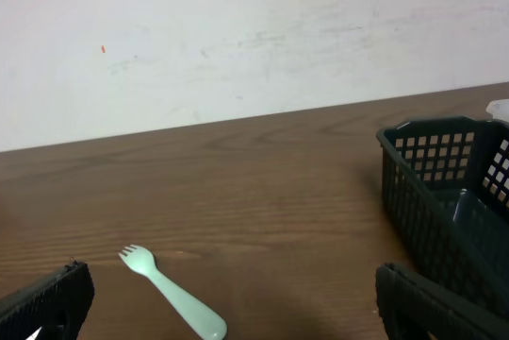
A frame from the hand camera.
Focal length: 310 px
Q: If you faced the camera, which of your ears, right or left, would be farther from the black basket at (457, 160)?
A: Right.
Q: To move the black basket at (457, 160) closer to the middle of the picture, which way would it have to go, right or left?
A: Left.
